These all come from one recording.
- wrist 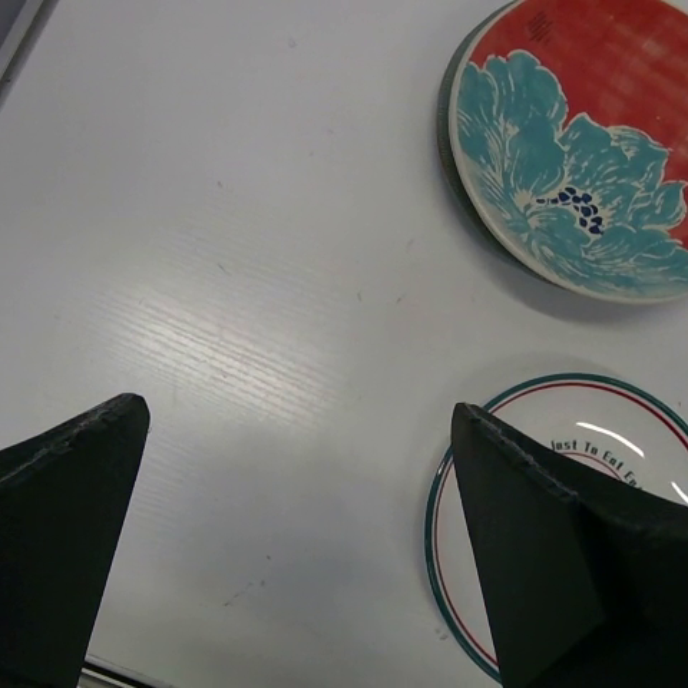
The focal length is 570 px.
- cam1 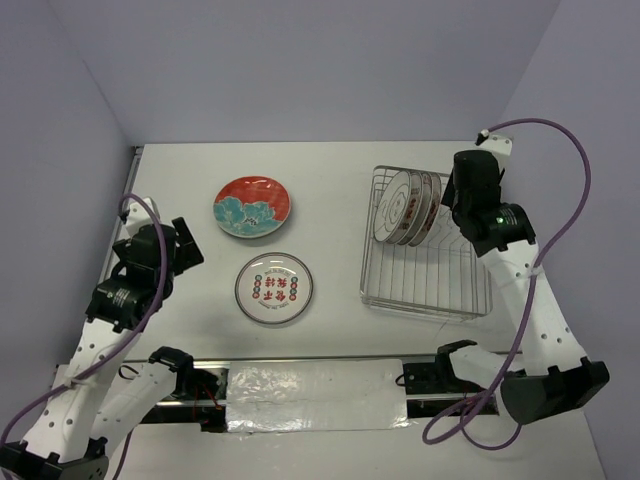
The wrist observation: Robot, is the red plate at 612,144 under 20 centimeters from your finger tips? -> no
